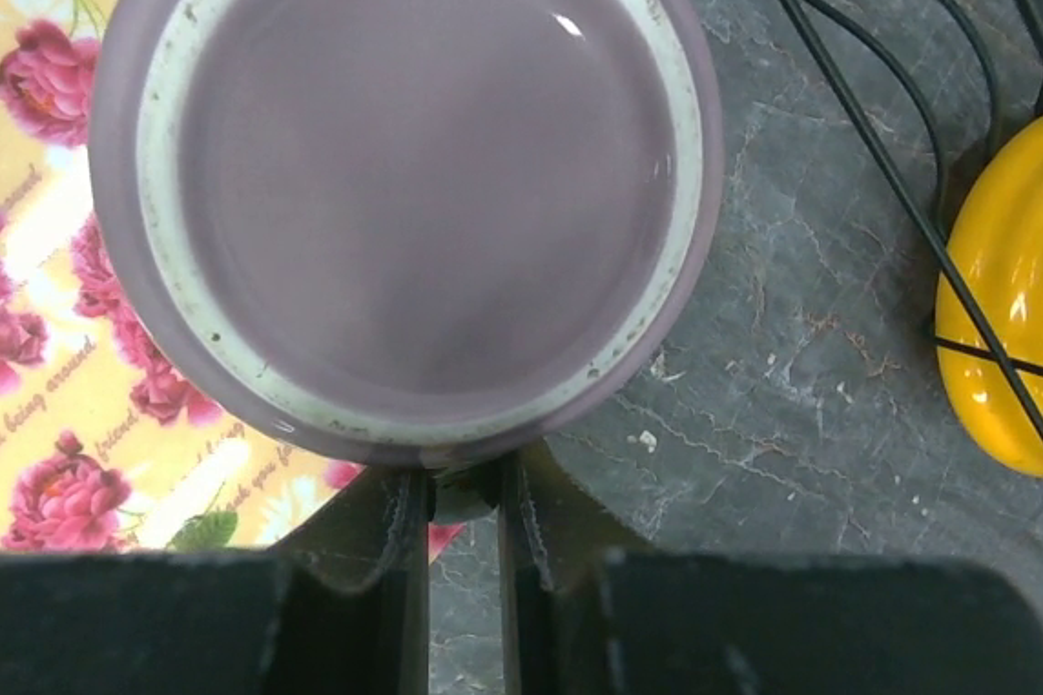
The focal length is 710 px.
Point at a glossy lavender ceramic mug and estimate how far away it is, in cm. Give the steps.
Pixel: (409, 157)
Edge pixels: (92, 175), (722, 175)
Size in pixels = 722 − 92 = 630 px
Physical size ≈ 7.7 cm
Depth = focal length × physical size ÷ size in pixels = 710 × 7.7 ÷ 630 = 8.7 cm
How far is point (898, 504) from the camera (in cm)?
26.6
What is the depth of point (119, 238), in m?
0.081
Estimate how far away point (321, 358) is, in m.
0.090
